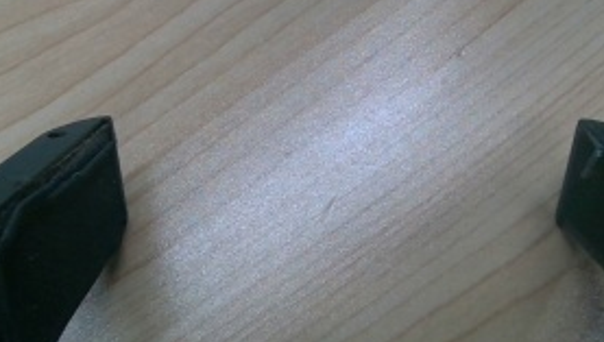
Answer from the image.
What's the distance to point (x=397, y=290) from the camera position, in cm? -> 9.5
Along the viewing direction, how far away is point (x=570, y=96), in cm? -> 11.0
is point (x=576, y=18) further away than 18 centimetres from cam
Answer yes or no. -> no
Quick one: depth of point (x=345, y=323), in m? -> 0.093
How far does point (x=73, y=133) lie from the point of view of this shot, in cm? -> 7.7
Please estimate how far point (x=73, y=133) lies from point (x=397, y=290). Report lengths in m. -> 0.066
